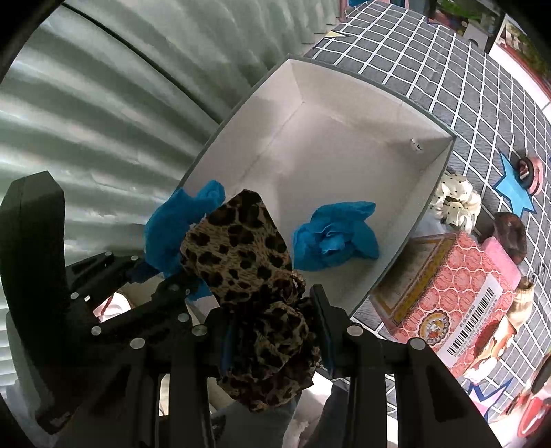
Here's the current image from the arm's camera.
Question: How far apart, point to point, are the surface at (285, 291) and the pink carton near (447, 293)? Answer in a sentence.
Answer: The distance separating the surface at (285, 291) and the pink carton near (447, 293) is roughly 95 mm.

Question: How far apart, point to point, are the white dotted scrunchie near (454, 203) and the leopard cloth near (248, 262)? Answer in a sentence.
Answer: The distance separating the white dotted scrunchie near (454, 203) and the leopard cloth near (248, 262) is roughly 238 mm.

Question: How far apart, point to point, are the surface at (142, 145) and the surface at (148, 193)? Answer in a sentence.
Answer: The distance separating the surface at (142, 145) and the surface at (148, 193) is roughly 220 mm.

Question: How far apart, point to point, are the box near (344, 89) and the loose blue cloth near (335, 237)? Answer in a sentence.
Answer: The distance separating the box near (344, 89) and the loose blue cloth near (335, 237) is roughly 170 mm.

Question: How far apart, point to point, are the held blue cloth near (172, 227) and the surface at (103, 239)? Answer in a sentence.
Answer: The distance separating the held blue cloth near (172, 227) and the surface at (103, 239) is roughly 789 mm.

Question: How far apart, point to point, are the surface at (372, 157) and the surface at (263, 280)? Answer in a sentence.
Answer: The distance separating the surface at (372, 157) and the surface at (263, 280) is roughly 229 mm.

